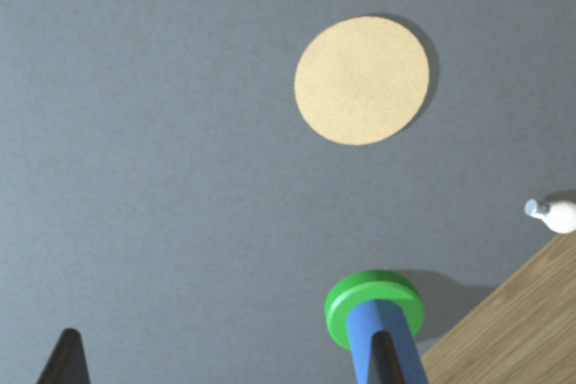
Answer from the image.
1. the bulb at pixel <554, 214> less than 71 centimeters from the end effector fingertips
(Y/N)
Y
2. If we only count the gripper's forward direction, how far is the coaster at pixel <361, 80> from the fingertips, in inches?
About 12 inches, forward only.
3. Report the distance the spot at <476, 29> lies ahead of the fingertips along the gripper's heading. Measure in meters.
About 0.30 meters along the axis.
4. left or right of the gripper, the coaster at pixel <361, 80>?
Confirmed: right.
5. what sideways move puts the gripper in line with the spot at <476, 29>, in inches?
6 inches right, roughly.
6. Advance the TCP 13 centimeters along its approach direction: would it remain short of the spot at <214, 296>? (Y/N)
Y
